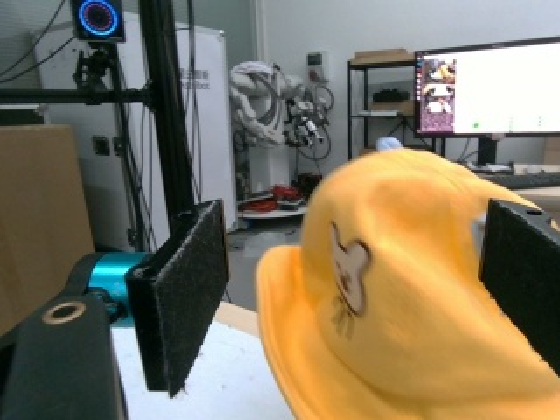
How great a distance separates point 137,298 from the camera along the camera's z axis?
0.228 ft

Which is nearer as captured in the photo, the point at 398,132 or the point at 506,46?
the point at 506,46

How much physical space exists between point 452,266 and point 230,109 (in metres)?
2.68

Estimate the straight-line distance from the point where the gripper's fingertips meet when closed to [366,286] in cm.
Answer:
6.6

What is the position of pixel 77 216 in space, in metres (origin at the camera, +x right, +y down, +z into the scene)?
(-0.971, 0.029, 1.932)

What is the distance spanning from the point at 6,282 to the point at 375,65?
2.67m

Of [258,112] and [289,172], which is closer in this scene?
[258,112]

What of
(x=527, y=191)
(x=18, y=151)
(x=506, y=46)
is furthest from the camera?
(x=18, y=151)

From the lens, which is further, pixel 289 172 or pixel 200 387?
pixel 289 172

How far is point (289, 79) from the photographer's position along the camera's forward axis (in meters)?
3.19

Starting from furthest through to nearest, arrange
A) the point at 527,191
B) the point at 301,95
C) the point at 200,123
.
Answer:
the point at 301,95
the point at 200,123
the point at 527,191

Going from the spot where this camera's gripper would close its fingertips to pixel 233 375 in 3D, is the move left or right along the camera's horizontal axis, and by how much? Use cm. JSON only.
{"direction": "left", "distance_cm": 7.3}

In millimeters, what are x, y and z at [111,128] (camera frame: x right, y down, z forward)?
(-871, -424, 2061)

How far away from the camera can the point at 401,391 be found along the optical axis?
6.34 inches

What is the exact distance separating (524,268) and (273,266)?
18.1cm

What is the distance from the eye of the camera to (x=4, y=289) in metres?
1.77

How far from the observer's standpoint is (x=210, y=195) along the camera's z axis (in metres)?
2.46

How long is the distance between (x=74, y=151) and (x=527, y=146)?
2.72 metres

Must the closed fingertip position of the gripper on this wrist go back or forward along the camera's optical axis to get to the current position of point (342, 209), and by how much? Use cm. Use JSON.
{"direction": "forward", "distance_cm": 7.3}

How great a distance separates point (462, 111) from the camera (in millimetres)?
1529

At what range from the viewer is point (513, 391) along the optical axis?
0.505 feet

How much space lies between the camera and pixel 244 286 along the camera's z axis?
6.845 feet

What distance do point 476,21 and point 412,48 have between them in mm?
481

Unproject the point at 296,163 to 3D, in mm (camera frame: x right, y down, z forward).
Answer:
(172, -454, 3732)

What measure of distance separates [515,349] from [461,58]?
1.63 m

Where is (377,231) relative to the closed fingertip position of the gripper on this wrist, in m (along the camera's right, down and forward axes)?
(0.025, 0.004, 0.061)

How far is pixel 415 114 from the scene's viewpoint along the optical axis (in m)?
1.64
